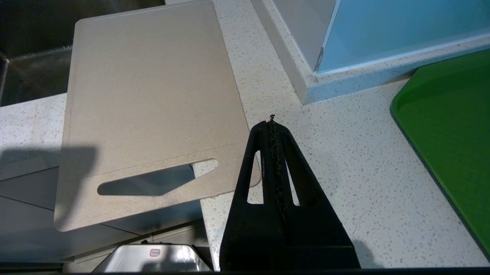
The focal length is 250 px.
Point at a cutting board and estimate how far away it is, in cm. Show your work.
Location: (153, 95)
Edge pixels: (63, 127), (237, 89)
Apparent span = √((237 - 63)² + (127 - 89)²) = 178 px
True span ≈ 26.3 cm
Depth = focal length · true span / apparent span = 250 · 26.3 / 178 = 36.9 cm
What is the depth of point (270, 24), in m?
0.405
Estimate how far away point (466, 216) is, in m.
0.286
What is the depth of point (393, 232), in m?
0.287
